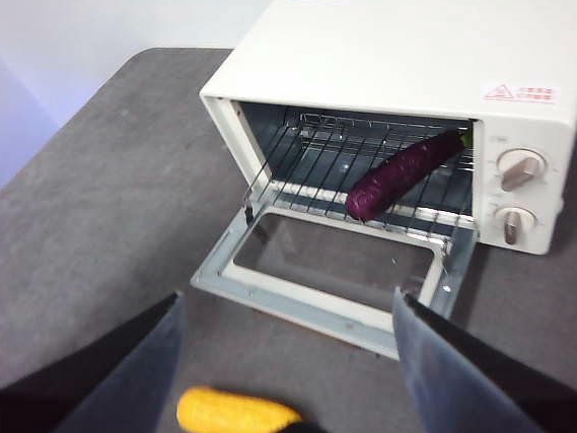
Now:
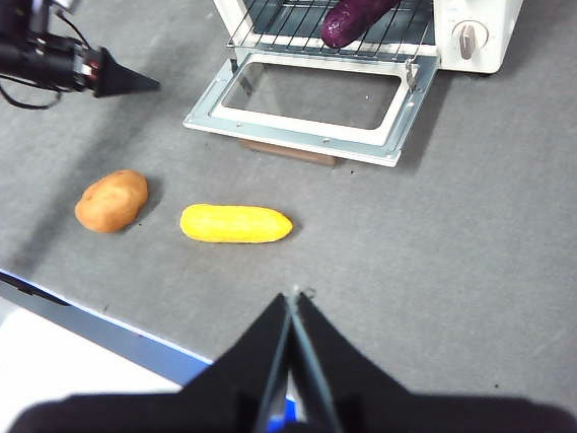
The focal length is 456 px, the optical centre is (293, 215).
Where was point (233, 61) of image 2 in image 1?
[249, 210]
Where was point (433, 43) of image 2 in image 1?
[470, 213]
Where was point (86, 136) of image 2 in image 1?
[86, 275]
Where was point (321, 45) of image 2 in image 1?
[344, 201]
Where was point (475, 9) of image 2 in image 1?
[522, 198]
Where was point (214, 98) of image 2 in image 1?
[226, 253]
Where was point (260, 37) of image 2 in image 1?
[280, 184]
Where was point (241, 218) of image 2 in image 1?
[248, 418]
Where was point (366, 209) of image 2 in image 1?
[396, 411]
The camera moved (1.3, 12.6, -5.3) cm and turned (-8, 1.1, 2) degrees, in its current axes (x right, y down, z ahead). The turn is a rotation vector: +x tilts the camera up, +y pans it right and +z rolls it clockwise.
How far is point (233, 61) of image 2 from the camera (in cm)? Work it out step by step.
Match in image 1: (249, 210)
Lens distortion: small
With the camera's turn undone = (249, 210) rotated by (8, -1.1, -2) degrees = (238, 147)
Disparity in y = 147 - 61 = 86 px
Pixels from centre = 147 - 215 = -68 px
Depth = (focal length × move down - pixels from centre × move ahead) / disparity = (456 × 12.6 - (-68) × (-5.3)) / 86 = (5745.6 - 360.4) / 86 = 5385.2 / 86 = 62.6 cm
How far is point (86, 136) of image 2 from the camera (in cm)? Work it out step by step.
Match in image 1: (86, 275)
Lens distortion: small
With the camera's turn undone = (86, 275) rotated by (8, -1.1, -2) degrees = (79, 219)
Disparity in y = 219 - 136 = 83 px
Pixels from centre = 219 - 215 = 4 px
Depth = (focal length × move down - pixels from centre × move ahead) / disparity = (456 × 12.6 - 4 × (-5.3)) / 83 = (5745.6 - (-21.2)) / 83 = 5766.8 / 83 = 69.5 cm
